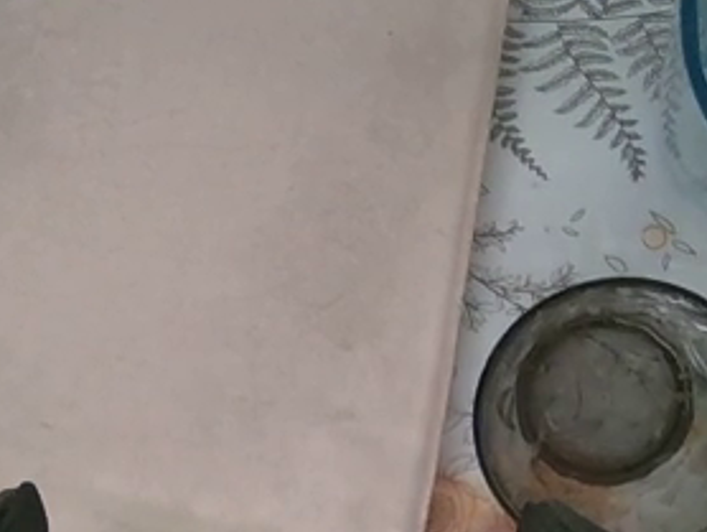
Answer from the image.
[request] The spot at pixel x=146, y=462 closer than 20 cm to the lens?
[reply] No.
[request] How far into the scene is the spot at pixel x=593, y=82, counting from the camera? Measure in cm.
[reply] 33.4 cm.
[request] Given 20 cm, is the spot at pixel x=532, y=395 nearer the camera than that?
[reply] No.
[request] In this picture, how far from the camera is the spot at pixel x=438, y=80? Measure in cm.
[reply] 33.9 cm.
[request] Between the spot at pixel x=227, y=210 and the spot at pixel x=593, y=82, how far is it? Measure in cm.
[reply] 12.7 cm.
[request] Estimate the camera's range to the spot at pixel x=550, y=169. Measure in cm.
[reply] 33.5 cm.
